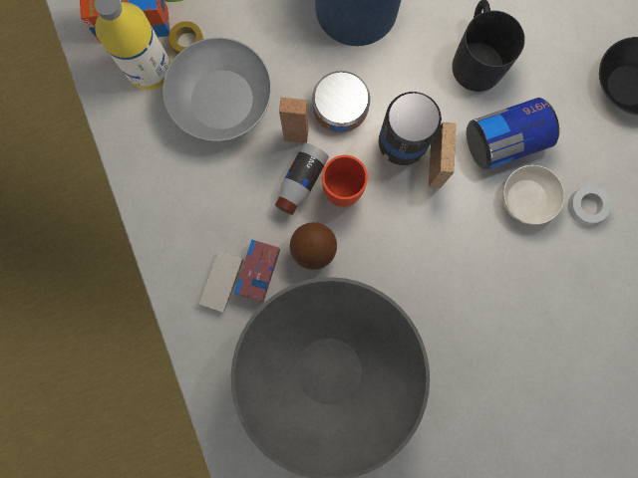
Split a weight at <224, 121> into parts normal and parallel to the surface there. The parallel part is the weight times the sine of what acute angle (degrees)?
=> 0
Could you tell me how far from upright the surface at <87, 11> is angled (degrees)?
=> 88
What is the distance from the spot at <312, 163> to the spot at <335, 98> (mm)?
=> 106
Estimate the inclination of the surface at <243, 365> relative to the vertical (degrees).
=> 22
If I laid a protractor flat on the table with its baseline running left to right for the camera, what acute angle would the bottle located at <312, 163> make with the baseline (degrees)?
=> 62
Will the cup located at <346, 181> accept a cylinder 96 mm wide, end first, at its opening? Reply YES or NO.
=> NO
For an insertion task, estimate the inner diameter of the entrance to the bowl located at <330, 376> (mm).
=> 241
